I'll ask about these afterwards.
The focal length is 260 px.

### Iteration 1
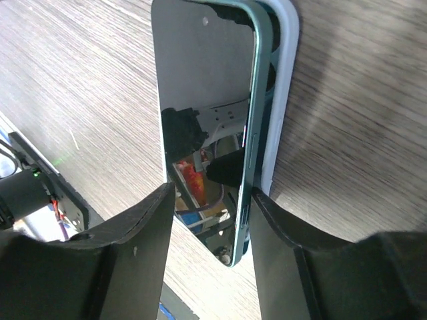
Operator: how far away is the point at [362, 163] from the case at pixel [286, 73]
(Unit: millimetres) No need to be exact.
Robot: 51 mm
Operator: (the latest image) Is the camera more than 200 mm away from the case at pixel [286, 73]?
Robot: No
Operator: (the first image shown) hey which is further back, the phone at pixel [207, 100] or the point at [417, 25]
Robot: The phone at pixel [207, 100]

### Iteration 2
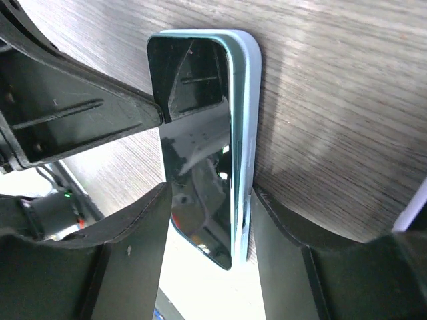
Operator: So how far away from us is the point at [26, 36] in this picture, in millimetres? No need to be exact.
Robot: 150 mm
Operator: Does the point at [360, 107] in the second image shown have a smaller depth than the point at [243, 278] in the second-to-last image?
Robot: Yes
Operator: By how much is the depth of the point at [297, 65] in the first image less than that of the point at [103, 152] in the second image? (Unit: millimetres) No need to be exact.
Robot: 188 mm
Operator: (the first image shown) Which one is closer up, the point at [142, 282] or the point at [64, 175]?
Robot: The point at [142, 282]
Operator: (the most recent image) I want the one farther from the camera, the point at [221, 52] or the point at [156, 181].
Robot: The point at [156, 181]
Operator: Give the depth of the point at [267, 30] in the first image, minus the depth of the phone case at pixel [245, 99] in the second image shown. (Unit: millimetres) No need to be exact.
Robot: -23 mm
